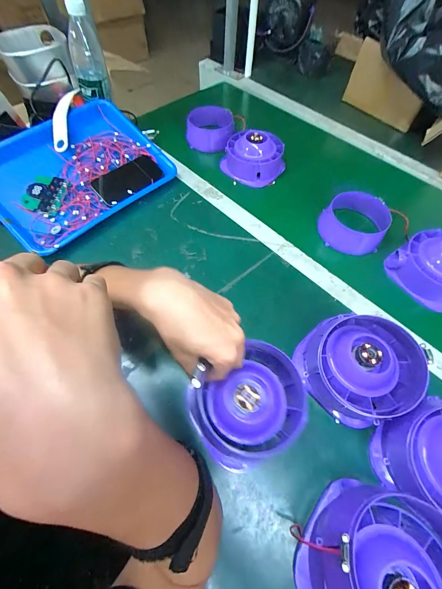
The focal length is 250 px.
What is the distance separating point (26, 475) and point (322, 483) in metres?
0.334

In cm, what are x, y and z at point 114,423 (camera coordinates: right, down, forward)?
(-4.2, 5.1, 10.1)

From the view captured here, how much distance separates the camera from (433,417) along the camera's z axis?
305 mm

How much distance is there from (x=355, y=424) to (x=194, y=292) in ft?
0.930

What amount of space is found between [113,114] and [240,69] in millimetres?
524

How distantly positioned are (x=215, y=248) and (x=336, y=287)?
23.0cm

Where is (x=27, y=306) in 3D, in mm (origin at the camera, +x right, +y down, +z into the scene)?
(-86, 5, 114)

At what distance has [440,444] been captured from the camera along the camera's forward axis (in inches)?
11.56

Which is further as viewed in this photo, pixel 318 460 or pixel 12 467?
pixel 318 460

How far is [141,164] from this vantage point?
0.542 meters

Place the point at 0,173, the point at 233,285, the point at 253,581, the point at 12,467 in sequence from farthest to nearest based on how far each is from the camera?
the point at 0,173, the point at 233,285, the point at 253,581, the point at 12,467

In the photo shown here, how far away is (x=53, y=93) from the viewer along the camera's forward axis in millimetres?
582

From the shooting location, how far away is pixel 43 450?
8.9 cm

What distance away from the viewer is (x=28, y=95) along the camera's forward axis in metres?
0.577

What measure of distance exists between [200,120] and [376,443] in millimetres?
738

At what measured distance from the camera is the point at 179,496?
0.508ft

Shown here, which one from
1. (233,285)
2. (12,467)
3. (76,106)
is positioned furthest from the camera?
(76,106)

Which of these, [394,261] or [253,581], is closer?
[253,581]

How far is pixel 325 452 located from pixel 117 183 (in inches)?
22.90

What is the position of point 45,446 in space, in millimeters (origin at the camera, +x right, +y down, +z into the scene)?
(-62, 54, 89)

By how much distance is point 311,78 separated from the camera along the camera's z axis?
82.4 centimetres

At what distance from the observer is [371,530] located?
25.5 cm

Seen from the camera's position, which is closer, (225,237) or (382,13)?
(225,237)
